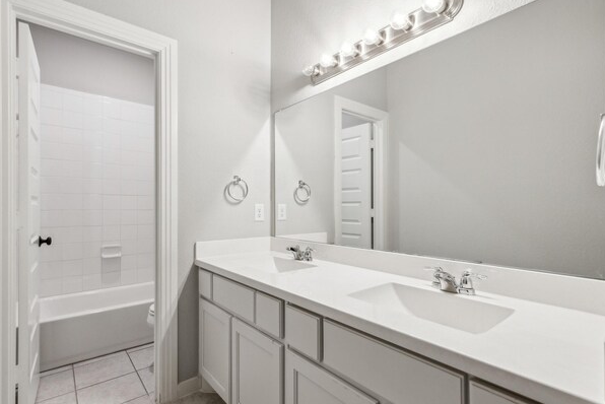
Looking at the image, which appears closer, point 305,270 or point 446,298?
point 446,298

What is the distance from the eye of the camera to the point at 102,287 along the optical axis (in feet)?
8.83

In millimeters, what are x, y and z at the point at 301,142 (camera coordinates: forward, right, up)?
(1947, -2, 375)

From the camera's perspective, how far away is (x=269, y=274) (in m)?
1.34

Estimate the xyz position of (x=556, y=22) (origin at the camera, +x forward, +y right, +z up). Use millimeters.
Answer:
(970, 794, 559)

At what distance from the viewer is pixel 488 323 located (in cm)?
93

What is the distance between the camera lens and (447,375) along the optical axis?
65 centimetres

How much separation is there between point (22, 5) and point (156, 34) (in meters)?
0.55

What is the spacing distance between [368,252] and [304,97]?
1.04m

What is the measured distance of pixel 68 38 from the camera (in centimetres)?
260

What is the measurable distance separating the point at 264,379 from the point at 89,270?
7.28 feet

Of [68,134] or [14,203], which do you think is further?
[68,134]

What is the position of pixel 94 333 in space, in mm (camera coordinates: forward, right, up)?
(2189, -1491, -945)

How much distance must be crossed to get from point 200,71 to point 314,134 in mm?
774

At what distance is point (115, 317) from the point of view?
228 centimetres

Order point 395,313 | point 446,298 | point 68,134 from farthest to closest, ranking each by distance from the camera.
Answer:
1. point 68,134
2. point 446,298
3. point 395,313

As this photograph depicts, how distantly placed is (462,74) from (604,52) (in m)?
0.39

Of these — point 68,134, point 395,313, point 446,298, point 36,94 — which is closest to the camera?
point 395,313

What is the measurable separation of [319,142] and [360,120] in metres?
0.34

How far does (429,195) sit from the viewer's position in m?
1.28

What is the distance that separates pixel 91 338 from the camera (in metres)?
2.17

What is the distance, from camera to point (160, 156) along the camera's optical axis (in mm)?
1681

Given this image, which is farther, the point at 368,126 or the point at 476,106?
the point at 368,126
